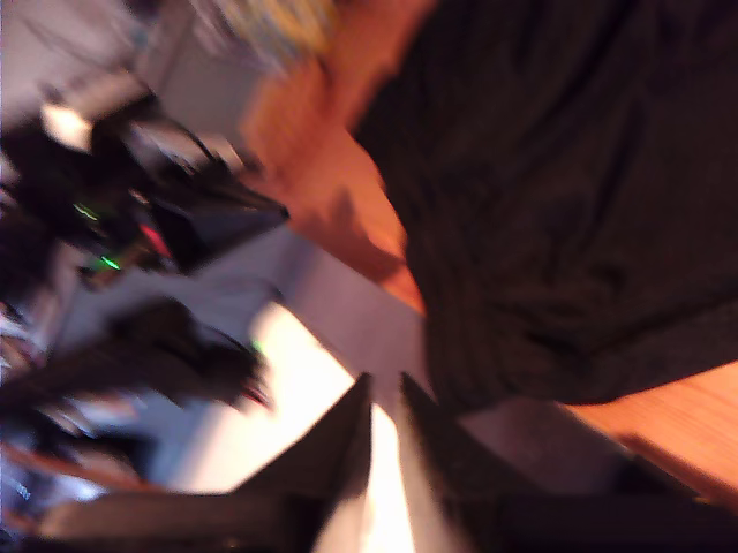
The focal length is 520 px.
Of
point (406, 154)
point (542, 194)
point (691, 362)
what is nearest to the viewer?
point (691, 362)

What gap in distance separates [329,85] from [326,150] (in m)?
0.121

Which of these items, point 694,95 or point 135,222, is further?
point 135,222

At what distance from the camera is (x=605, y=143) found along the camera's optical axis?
300 millimetres

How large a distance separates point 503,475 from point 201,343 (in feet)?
1.557

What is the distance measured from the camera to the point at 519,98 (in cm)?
37.5

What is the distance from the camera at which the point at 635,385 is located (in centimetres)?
24.8

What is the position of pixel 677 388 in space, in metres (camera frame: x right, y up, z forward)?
(0.134, -0.050, 0.235)

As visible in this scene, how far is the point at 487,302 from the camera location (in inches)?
13.48

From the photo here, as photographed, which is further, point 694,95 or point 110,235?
point 110,235

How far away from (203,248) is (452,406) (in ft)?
0.672

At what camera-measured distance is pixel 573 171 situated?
1.028ft

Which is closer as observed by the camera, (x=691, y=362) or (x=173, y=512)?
(x=173, y=512)

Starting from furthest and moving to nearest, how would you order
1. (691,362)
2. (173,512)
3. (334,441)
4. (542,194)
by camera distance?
(542,194) → (691,362) → (334,441) → (173,512)

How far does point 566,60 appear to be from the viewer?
34.5 centimetres

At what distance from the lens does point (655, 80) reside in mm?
285

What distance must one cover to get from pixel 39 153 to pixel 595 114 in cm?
36.9

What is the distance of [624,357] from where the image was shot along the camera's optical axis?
0.255m

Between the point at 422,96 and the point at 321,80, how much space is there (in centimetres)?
28.9

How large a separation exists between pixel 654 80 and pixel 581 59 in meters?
0.062

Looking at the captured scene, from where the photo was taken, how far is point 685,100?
0.266m

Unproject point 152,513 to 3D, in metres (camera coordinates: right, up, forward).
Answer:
(-0.020, -0.021, 0.046)

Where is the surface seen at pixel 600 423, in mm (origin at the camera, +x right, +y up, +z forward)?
(111, -73, 260)
